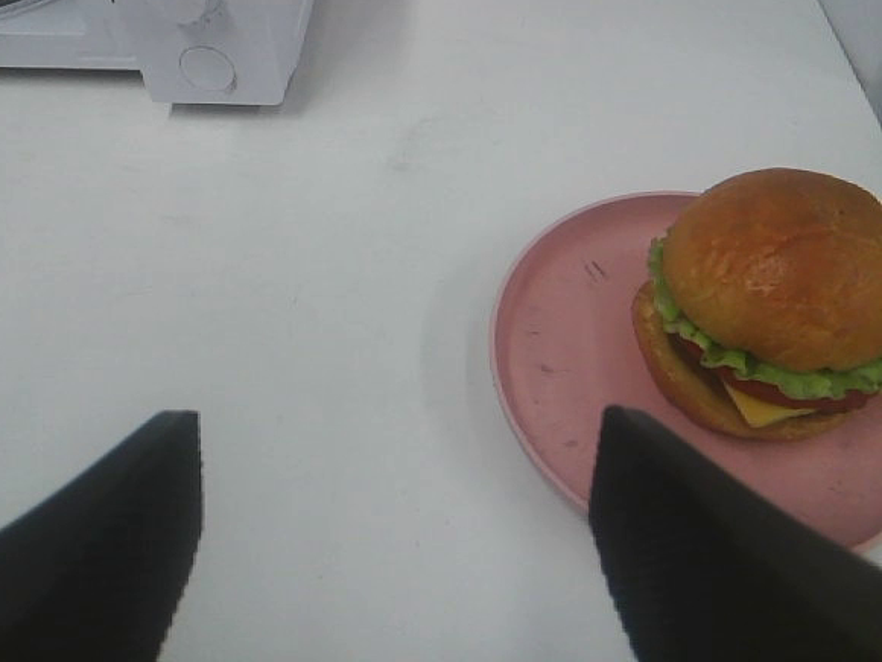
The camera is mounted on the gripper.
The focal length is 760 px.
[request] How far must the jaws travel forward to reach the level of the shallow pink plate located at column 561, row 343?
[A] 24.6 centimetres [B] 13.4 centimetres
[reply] A
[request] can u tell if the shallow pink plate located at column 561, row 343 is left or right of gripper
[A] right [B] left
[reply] A
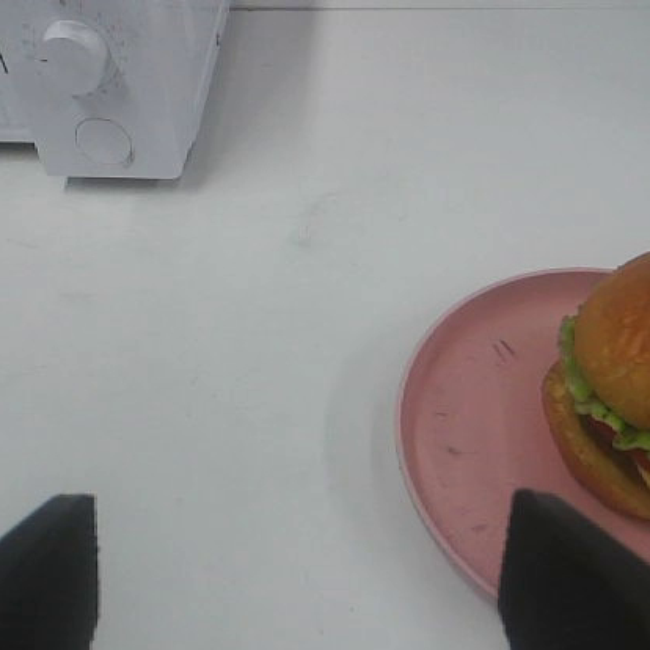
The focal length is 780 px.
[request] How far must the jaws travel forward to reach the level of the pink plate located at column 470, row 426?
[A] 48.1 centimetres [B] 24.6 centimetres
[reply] B
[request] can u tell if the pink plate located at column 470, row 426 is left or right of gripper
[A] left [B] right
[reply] B
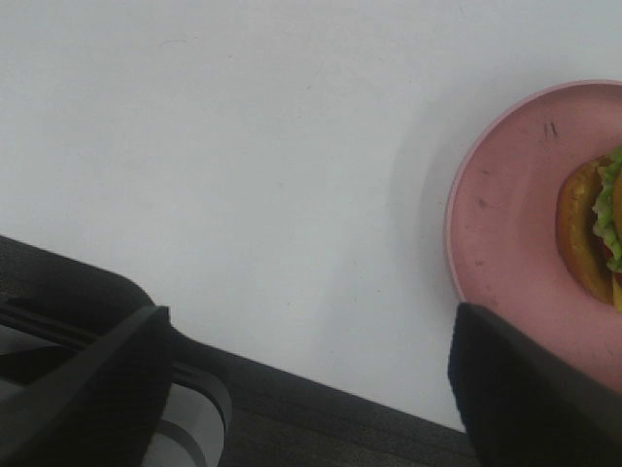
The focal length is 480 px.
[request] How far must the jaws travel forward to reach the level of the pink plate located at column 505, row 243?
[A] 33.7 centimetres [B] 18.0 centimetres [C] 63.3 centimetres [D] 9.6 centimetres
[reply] B
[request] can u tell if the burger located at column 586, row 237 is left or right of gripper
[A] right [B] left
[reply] A
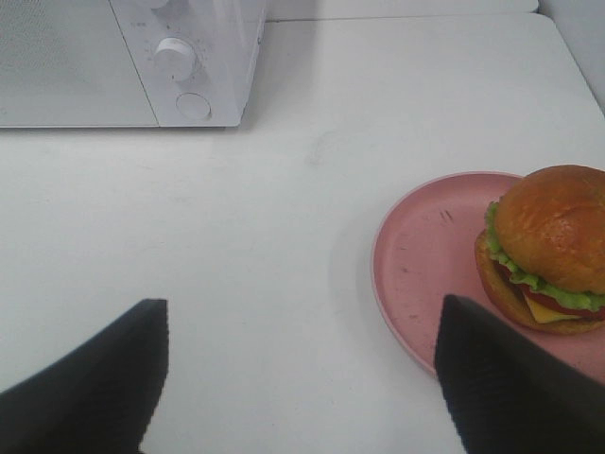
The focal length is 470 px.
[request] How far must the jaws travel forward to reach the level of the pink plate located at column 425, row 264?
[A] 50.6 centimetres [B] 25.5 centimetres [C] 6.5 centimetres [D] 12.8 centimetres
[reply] B
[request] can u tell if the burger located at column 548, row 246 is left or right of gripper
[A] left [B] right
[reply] B
